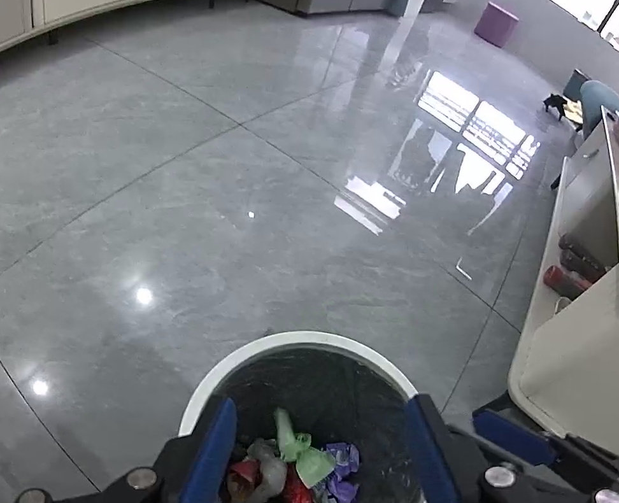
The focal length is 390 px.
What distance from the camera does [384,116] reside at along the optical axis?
1.258 metres

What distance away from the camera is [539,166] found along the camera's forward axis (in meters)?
1.450

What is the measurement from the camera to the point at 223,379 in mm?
331

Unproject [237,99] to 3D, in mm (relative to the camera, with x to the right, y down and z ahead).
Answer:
(-215, -463, 1105)

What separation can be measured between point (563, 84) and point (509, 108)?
6.383ft

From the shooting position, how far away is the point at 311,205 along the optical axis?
0.883 metres

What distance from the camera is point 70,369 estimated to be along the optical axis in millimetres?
526

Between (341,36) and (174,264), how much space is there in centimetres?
152.5

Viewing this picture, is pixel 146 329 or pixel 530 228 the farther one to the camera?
pixel 530 228

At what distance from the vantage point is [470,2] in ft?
9.934

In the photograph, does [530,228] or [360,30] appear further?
[360,30]

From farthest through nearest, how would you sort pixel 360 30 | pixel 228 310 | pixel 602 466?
pixel 360 30 > pixel 228 310 > pixel 602 466

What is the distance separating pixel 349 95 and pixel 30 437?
131.2cm

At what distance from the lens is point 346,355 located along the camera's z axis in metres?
0.384

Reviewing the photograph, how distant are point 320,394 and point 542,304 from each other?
20.83 inches

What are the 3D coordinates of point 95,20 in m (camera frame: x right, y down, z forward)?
(-0.957, -1.074, 1.347)

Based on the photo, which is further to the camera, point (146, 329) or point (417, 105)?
point (417, 105)

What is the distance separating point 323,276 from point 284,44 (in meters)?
1.162

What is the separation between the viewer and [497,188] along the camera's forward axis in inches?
46.79

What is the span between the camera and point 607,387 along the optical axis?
415 millimetres

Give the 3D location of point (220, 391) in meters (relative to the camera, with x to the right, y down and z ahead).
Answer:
(-0.083, 0.127, 0.336)

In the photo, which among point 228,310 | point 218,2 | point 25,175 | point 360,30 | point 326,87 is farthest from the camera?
point 360,30

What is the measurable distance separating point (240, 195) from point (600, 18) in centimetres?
394.7
